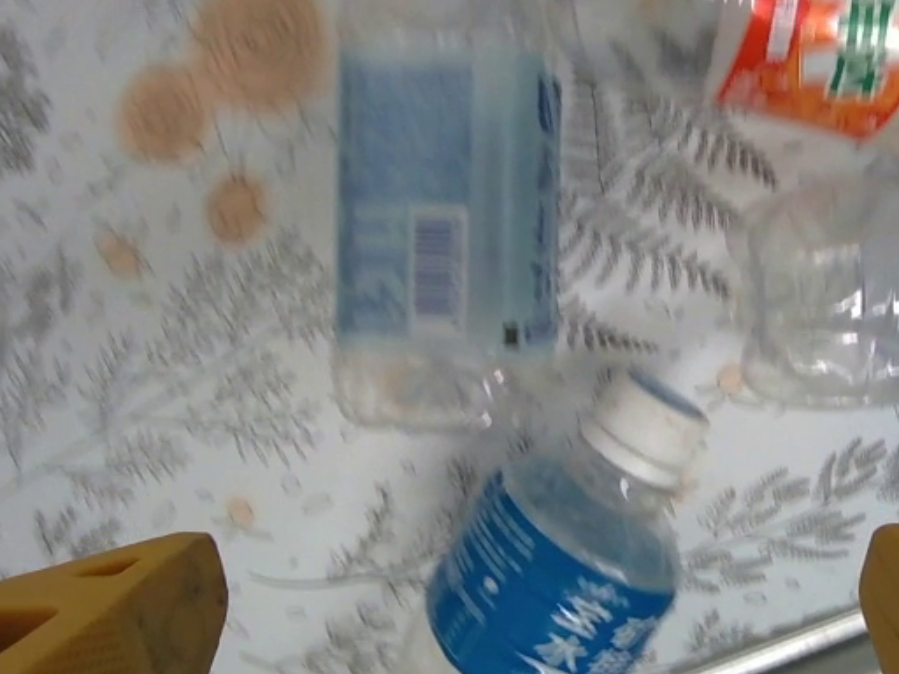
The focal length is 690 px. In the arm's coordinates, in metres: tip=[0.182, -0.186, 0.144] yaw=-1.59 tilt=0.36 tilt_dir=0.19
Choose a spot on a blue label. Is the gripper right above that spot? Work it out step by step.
Blue label: at (532, 625)
Where the gripper would land: (574, 372)
Error right in the image: about -0.009 m
Error up in the image: about -0.054 m
Image right, in the arm's axes = (cos(yaw), sin(yaw)) = (cos(-1.59), sin(-1.59)) = (-0.019, -1.000)
Image up, in the arm's axes = (-sin(yaw), cos(yaw)) = (1.000, -0.019)
Move = error right * image right + error up * image up = -0.009 * (-0.019, -1.000) + (-0.054) * (1.000, -0.019) = (-0.054, 0.010) m
New position = tip + move = (0.182, -0.186) + (-0.054, 0.010) = (0.128, -0.176) m
Distance to move = sqrt((-0.054)^2 + 0.010^2) = 0.055 m
Lined up (within 0.02 m)? 0.055 >= 0.02, so no
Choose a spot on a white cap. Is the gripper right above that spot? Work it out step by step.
White cap: at (643, 427)
Where the gripper would land: (574, 372)
Error right in the image: about 0.020 m
Error up in the image: about -0.007 m
Image right, in the arm's axes = (cos(yaw), sin(yaw)) = (cos(-1.59), sin(-1.59)) = (-0.019, -1.000)
Image up, in the arm's axes = (-sin(yaw), cos(yaw)) = (1.000, -0.019)
Move = error right * image right + error up * image up = 0.020 * (-0.019, -1.000) + (-0.007) * (1.000, -0.019) = (-0.007, -0.020) m
New position = tip + move = (0.182, -0.186) + (-0.007, -0.020) = (0.175, -0.206) m
Distance to move = sqrt((-0.007)^2 + (-0.020)^2) = 0.021 m
Lined up (within 0.02 m)? 0.021 >= 0.02, so no
